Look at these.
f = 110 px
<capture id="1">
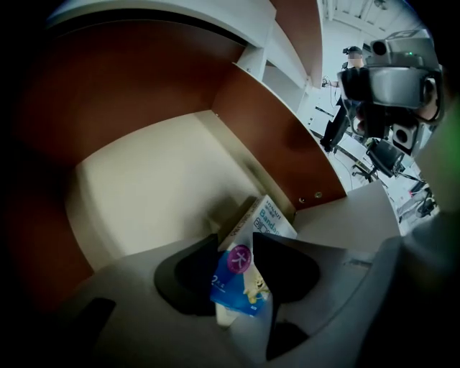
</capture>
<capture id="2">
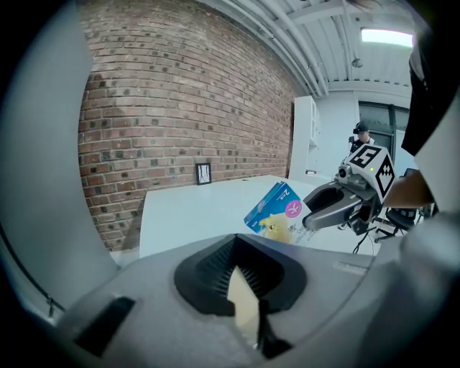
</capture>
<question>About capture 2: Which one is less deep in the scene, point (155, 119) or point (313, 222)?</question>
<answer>Point (313, 222).</answer>
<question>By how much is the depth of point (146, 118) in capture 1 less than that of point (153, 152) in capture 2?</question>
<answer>42.7 cm.</answer>
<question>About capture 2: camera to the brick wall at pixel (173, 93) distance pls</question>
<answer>50.8 cm.</answer>
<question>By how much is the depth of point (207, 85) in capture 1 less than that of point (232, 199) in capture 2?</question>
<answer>42.1 cm.</answer>
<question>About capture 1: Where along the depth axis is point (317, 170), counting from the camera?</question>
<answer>13.9 cm.</answer>
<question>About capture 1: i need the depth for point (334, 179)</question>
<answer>12.6 cm.</answer>
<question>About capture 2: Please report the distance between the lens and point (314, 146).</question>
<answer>176.6 cm.</answer>
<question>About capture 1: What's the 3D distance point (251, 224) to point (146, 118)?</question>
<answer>19.7 cm.</answer>
